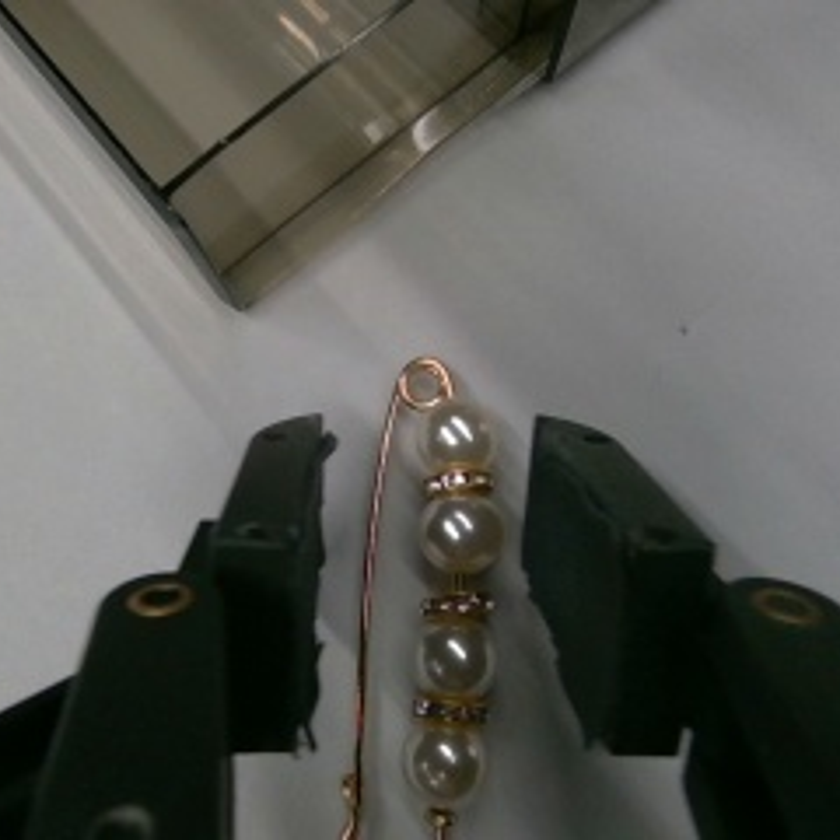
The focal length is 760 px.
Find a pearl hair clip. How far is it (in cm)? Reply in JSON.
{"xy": [460, 533], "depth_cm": 10.6}
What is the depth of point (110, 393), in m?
0.12
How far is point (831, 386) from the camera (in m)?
0.11
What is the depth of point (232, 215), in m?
0.10
